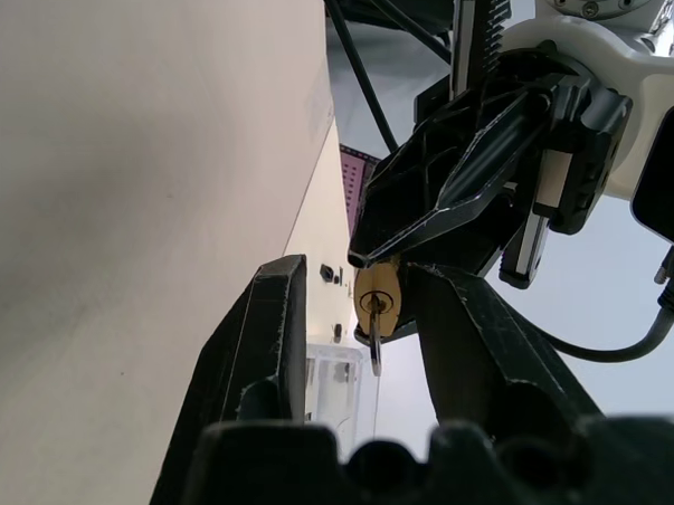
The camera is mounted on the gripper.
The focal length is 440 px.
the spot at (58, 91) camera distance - 15.2 cm
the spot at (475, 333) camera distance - 7.1 cm
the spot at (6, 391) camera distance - 14.0 cm
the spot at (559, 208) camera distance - 13.7 cm
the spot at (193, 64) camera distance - 23.4 cm
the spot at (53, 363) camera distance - 15.6 cm
